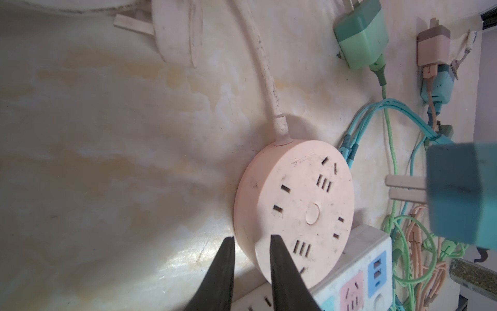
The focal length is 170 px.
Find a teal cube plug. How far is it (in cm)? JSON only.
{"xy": [361, 34], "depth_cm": 15.5}
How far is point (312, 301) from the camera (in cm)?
5.6
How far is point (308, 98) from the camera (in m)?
0.157
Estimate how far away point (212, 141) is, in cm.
11.6
